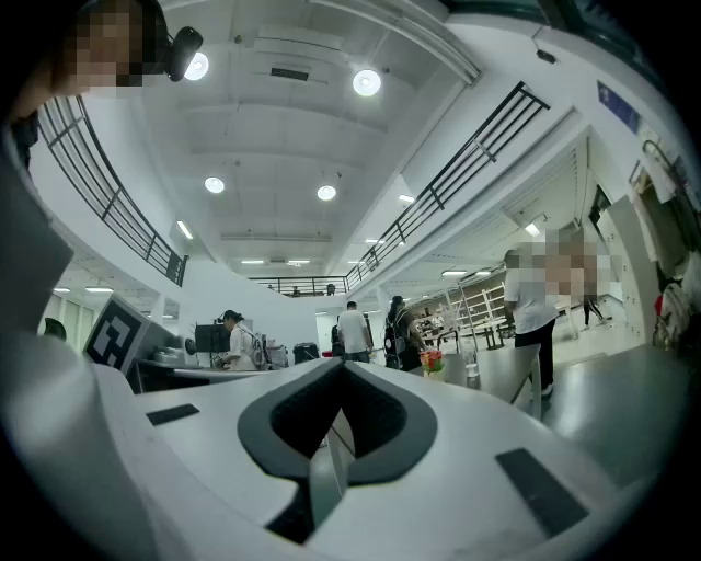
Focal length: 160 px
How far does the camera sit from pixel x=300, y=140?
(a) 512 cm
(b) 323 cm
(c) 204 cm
(b) 323 cm
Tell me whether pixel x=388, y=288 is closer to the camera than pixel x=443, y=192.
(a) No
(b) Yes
(a) No
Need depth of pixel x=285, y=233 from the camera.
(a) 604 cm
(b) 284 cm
(a) 604 cm
